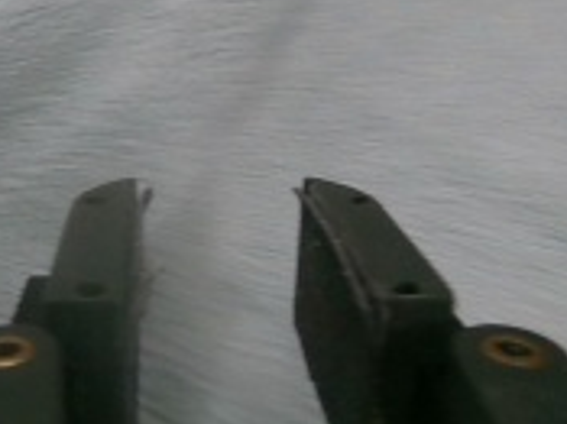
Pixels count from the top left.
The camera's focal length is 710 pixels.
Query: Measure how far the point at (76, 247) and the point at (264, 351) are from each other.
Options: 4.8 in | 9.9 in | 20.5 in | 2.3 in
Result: 2.3 in
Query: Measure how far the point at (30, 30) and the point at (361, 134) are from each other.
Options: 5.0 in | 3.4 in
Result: 3.4 in
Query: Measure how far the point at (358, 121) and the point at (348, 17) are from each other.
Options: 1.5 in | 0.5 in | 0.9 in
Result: 1.5 in
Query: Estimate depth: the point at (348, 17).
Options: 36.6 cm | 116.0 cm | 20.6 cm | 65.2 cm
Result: 20.6 cm
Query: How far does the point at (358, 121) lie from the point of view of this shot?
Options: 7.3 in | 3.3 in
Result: 7.3 in
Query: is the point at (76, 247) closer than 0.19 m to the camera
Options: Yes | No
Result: Yes
